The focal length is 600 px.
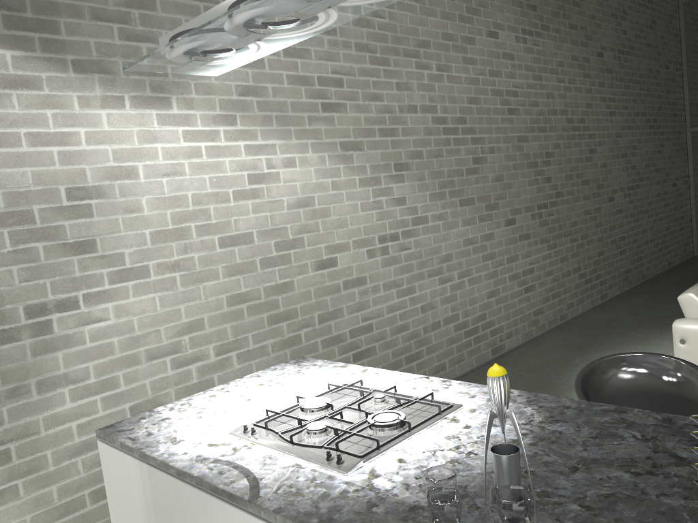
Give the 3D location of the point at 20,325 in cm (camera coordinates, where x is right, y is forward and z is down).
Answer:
(-150, 275, 29)

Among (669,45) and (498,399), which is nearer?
(498,399)

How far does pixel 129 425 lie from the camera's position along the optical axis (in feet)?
6.54

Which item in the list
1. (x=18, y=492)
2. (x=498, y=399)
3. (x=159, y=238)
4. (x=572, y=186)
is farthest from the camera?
(x=572, y=186)

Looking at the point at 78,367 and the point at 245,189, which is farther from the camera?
the point at 245,189

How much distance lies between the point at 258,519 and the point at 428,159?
3895 millimetres

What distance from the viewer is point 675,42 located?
30.5 feet

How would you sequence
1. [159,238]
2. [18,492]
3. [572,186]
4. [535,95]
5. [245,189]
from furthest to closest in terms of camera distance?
[572,186] → [535,95] → [245,189] → [159,238] → [18,492]

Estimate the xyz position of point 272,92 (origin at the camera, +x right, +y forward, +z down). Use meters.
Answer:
(-0.48, 3.79, -1.06)

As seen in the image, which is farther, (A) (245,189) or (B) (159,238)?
(A) (245,189)

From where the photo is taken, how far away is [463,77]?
5.26 m

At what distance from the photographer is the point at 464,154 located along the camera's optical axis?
5259 millimetres

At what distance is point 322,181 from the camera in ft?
13.4

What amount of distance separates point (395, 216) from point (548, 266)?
2.47 meters

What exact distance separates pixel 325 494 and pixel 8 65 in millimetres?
2463

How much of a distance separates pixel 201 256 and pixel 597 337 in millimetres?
4109

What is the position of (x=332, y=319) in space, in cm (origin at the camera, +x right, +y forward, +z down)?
(-11, 413, 40)

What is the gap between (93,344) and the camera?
9.79 ft

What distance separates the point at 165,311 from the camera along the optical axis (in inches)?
128

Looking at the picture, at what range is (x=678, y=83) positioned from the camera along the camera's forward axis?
9356 millimetres

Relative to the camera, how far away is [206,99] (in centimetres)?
345

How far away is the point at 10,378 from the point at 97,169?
106 cm

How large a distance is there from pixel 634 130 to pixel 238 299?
662 cm
